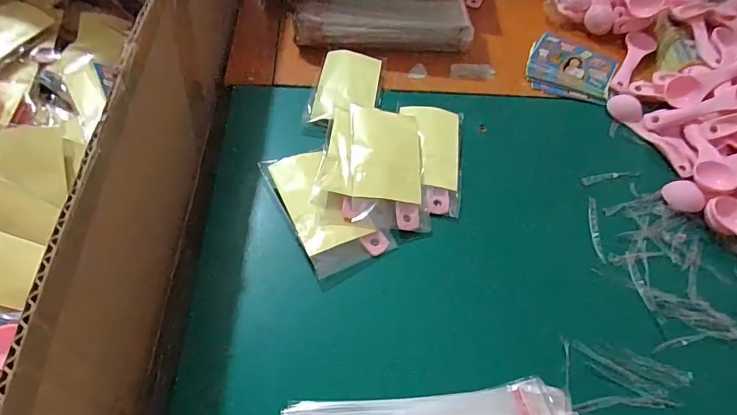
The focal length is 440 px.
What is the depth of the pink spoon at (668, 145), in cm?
46.2
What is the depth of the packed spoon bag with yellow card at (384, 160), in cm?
38.6
